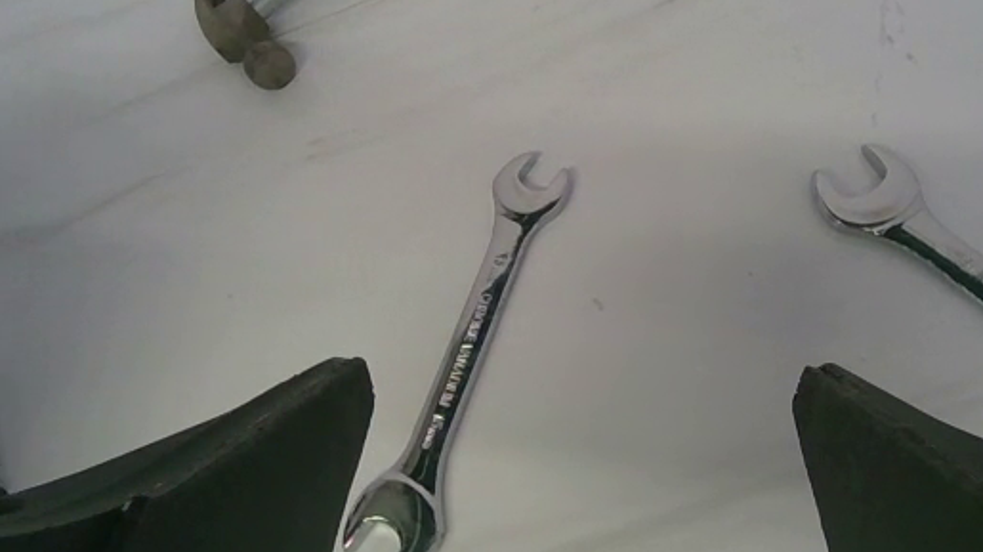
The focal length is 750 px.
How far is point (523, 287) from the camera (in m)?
0.271
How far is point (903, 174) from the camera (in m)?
0.262
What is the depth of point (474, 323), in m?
0.266
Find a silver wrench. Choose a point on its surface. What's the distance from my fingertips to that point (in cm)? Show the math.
Where the fingertips would meet: pixel (568, 378), depth: about 14.9 cm
Silver wrench: pixel (403, 501), depth: about 24.3 cm
Forward = object depth - fingertip depth = 24.3 - 14.9 = 9.4 cm
Right of the fingertips: about -5.7 cm
Down from the fingertips: about 5.1 cm
Total distance = sqrt(forward^2 + right^2 + down^2) = sqrt(9.4^2 + (-5.7)^2 + 5.1^2) = 12.1 cm
